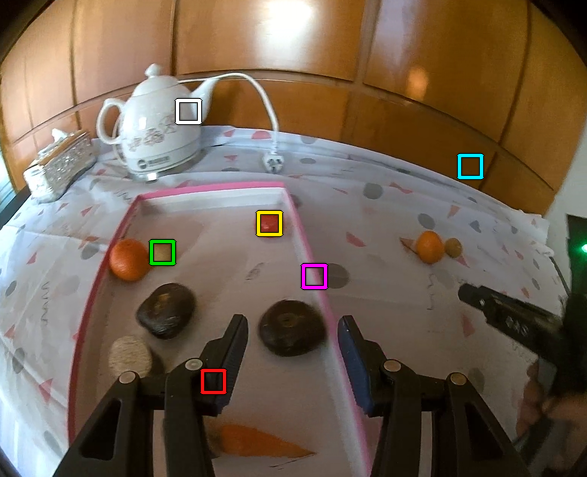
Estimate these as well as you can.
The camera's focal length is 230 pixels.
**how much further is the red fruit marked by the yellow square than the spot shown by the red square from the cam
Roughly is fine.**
Roughly 16 centimetres

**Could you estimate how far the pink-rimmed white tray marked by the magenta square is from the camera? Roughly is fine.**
Roughly 17 centimetres

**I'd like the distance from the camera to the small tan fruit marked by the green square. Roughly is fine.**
Roughly 18 centimetres

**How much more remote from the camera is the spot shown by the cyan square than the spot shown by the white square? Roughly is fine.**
Roughly 12 centimetres

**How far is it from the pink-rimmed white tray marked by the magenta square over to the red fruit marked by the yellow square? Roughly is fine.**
Roughly 8 centimetres

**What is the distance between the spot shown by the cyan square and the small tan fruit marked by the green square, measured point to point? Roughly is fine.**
Roughly 62 centimetres

